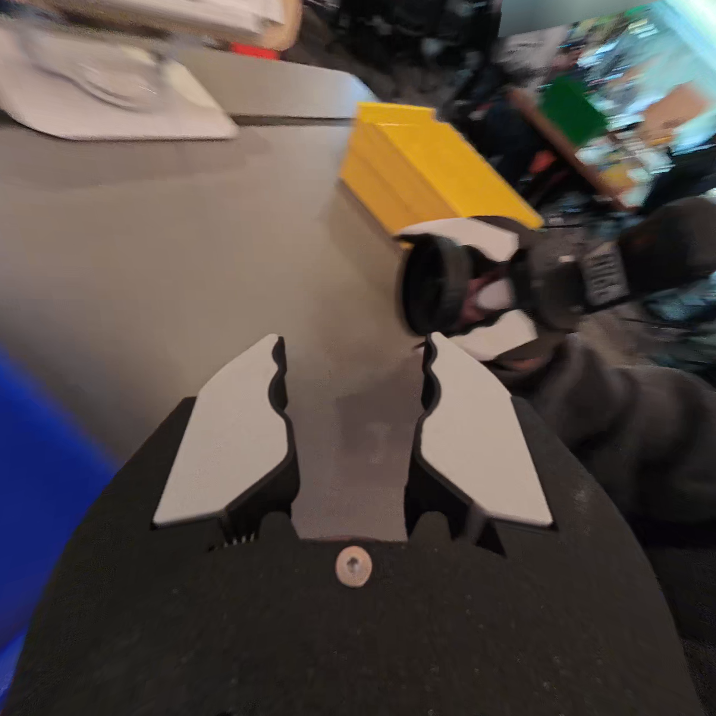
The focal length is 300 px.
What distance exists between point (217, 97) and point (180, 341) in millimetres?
417

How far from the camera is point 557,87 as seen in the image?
50.09 inches

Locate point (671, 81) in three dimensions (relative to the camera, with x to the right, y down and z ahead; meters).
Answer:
(3.169, -2.792, 3.038)

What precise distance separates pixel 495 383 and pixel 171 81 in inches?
22.85

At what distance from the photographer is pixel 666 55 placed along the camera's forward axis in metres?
3.080

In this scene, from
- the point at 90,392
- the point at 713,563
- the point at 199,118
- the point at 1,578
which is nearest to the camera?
the point at 1,578

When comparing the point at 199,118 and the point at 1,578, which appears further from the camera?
the point at 199,118

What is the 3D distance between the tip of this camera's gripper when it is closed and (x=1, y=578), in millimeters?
238

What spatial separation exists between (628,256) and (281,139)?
48.9cm

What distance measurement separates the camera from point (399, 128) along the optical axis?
504 mm

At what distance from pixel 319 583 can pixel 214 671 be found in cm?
1.6

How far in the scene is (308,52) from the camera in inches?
89.42

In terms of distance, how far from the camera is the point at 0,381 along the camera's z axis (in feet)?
0.635

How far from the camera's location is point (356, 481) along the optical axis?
27.7cm

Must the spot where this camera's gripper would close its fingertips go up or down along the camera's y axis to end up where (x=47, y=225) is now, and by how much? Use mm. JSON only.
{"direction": "up", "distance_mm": 105}

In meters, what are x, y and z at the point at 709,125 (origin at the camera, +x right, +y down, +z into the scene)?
(2.539, -1.684, 2.172)

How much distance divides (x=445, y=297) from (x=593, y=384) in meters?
0.241

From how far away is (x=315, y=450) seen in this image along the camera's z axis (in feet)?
0.897

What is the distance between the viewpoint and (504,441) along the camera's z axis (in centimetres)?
7.6

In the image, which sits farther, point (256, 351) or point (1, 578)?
point (1, 578)

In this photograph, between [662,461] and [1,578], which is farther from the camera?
[662,461]

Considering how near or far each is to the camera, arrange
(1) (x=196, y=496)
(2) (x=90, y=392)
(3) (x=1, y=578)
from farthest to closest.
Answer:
1. (2) (x=90, y=392)
2. (3) (x=1, y=578)
3. (1) (x=196, y=496)

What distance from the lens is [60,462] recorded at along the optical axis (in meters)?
0.197

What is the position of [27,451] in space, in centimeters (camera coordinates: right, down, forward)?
(-21.1, 6.0, 19.2)

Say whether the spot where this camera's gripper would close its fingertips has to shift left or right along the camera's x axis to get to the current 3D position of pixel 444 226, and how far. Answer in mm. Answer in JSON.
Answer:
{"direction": "right", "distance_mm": 61}

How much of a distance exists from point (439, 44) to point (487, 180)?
15.044ft

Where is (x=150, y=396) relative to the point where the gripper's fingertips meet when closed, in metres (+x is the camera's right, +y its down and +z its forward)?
(-0.162, 0.040, 0.093)
